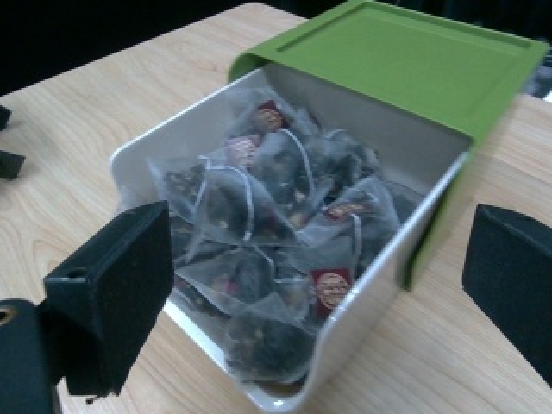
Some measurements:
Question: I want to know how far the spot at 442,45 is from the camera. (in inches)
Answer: About 9.2 inches.

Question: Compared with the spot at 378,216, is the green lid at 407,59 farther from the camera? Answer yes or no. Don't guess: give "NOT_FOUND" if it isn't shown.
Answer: Yes.

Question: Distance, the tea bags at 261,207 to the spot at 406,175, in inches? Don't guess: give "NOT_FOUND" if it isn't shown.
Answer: About 4.2 inches.

